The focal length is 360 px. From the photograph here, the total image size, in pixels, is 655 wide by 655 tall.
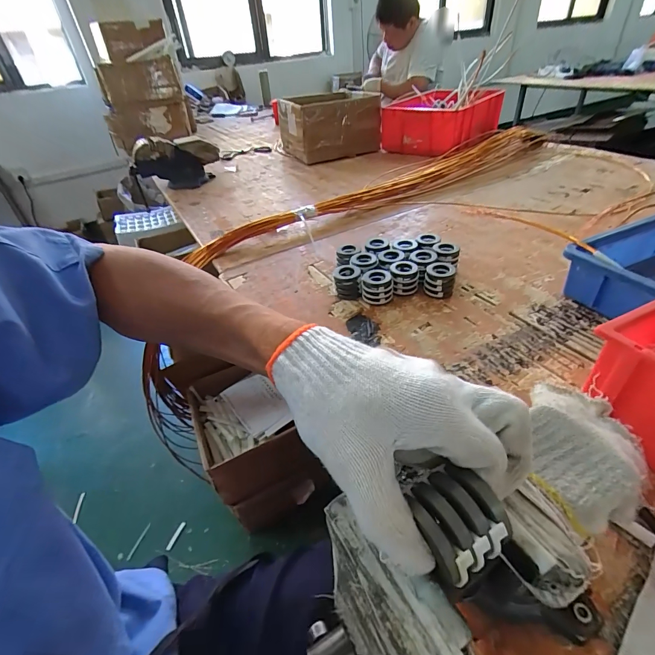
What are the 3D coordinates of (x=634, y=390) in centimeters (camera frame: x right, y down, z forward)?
(28.0, 5.8, 32.7)

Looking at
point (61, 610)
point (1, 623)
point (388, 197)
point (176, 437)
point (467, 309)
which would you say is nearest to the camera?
point (1, 623)

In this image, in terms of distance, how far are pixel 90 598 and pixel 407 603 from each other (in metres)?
0.24

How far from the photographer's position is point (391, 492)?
179 mm

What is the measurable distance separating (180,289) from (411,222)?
0.70m

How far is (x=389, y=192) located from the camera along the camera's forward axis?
96.7 centimetres

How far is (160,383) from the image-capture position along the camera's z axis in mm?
1038

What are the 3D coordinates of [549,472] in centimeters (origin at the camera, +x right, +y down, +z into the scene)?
(14.6, 9.6, 23.6)

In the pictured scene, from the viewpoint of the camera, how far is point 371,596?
0.19m

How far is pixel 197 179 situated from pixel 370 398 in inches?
53.44

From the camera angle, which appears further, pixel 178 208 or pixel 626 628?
pixel 178 208

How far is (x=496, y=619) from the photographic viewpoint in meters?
0.27

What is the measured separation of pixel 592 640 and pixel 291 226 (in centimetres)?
82.9

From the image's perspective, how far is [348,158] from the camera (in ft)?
4.61

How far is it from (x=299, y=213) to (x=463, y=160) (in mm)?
604

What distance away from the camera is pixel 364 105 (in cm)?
137.0

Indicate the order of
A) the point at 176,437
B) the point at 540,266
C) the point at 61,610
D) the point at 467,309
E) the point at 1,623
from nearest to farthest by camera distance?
the point at 1,623, the point at 61,610, the point at 467,309, the point at 540,266, the point at 176,437

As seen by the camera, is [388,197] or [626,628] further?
[388,197]

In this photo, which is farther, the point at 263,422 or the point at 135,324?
the point at 263,422

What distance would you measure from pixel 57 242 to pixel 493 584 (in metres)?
0.43

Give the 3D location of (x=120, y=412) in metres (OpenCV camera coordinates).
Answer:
(-0.908, 0.371, 1.567)

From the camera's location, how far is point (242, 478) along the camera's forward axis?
0.93m

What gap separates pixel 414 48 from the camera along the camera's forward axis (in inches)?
79.24
